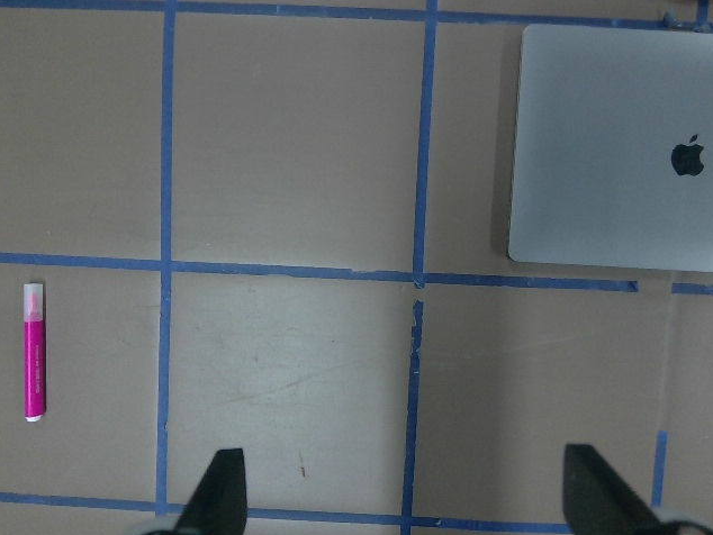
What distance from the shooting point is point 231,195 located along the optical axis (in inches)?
19.19

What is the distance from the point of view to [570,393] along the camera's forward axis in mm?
493

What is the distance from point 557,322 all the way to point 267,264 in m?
0.279

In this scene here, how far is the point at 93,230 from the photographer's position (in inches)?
19.44

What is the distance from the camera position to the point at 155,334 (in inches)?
19.68

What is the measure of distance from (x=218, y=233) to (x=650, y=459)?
0.466 meters

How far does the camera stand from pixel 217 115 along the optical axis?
482mm

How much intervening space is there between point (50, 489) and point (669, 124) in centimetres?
68.3

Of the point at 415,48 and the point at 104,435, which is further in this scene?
the point at 104,435

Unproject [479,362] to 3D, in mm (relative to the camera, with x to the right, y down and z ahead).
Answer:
(117, 90, 493)

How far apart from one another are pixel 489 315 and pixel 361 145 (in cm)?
19.9

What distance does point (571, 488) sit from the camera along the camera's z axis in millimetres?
139

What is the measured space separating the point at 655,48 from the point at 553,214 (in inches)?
6.73

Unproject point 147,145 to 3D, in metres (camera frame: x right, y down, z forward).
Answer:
(-0.194, -0.114, 0.486)

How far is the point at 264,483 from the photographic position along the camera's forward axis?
1.666ft

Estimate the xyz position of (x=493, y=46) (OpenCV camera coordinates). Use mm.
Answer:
(124, -200, 470)

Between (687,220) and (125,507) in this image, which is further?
(125,507)

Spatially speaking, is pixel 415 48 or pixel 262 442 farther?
pixel 262 442

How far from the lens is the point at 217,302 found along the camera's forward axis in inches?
19.52

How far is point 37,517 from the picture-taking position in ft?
1.698

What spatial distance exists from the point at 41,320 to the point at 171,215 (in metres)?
0.162
